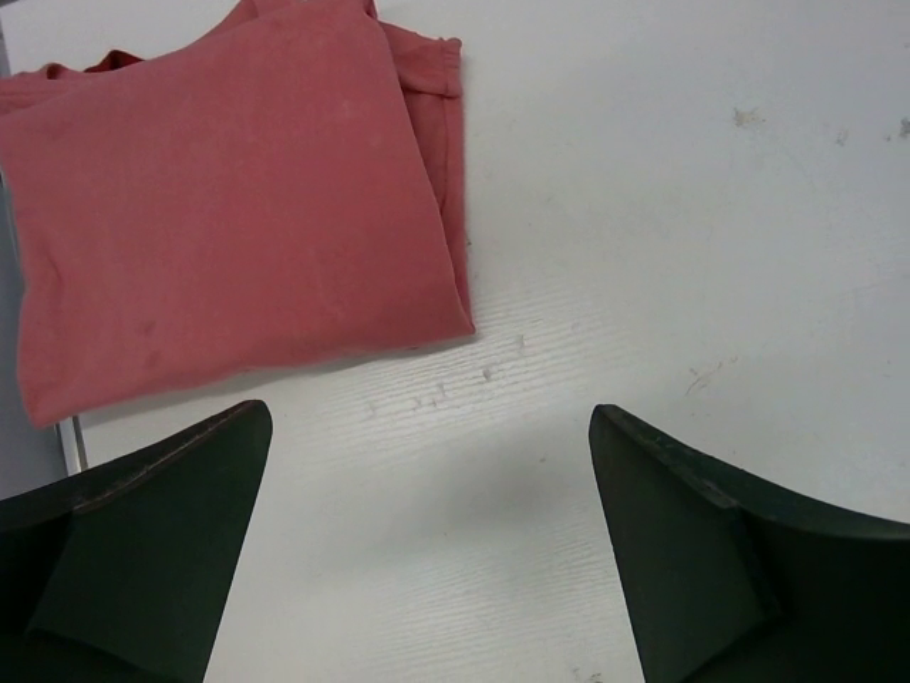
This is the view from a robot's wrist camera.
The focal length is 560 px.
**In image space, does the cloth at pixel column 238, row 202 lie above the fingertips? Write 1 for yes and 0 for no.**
1

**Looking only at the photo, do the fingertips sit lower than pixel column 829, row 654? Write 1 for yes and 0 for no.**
0

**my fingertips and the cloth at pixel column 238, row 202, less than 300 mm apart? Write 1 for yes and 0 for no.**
1

